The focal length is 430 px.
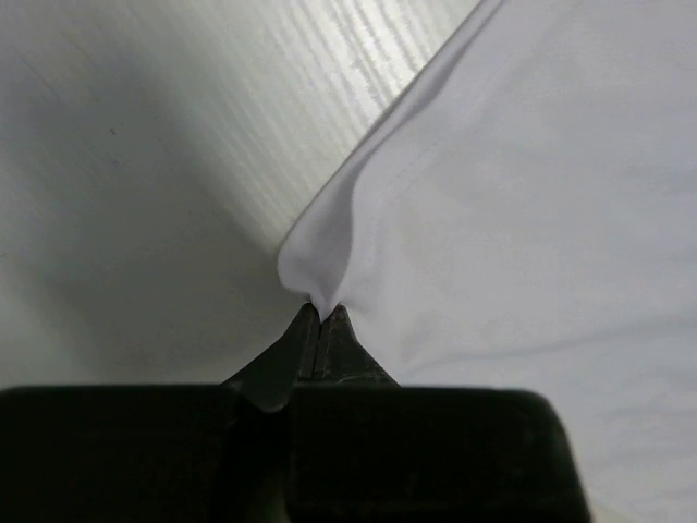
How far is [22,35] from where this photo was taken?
0.107 metres

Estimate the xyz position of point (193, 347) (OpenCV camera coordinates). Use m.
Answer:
(-0.055, 0.030, 0.158)

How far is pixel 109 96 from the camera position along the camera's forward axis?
11.6cm

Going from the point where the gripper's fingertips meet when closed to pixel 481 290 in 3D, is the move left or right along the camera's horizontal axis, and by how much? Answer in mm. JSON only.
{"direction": "right", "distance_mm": 63}

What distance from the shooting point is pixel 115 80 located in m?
0.115

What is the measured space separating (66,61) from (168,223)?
5.0 cm

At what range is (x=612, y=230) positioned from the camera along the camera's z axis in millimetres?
173

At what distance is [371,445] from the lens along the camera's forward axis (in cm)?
3.2

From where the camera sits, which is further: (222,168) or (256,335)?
(256,335)

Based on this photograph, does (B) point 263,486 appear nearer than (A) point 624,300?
Yes

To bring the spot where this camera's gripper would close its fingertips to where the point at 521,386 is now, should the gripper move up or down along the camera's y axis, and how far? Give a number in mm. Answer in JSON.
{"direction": "down", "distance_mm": 41}

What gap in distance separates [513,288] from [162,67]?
0.149 metres

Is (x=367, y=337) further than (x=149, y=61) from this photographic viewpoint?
Yes

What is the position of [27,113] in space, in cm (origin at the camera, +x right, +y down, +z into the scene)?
(-8.5, -4.1, 11.4)

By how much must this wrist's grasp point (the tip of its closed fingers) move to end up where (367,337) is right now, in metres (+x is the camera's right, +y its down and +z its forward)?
(0.016, 0.012, 0.023)

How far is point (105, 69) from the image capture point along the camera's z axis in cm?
11.3

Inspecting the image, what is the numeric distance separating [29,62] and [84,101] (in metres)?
0.014

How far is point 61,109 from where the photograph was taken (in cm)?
11.5

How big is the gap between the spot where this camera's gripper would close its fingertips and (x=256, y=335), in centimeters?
3.0

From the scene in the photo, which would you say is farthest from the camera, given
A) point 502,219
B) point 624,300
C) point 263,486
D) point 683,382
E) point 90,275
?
point 683,382

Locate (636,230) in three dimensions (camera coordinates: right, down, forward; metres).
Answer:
(0.123, -0.015, 0.175)

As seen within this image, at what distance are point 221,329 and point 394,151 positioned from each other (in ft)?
0.289

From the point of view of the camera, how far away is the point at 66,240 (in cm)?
13.2

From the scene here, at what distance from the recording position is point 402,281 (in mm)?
164

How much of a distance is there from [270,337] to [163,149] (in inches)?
3.01

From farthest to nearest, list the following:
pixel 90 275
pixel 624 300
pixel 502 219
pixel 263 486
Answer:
pixel 624 300 → pixel 502 219 → pixel 90 275 → pixel 263 486

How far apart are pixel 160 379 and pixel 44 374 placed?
0.129 ft
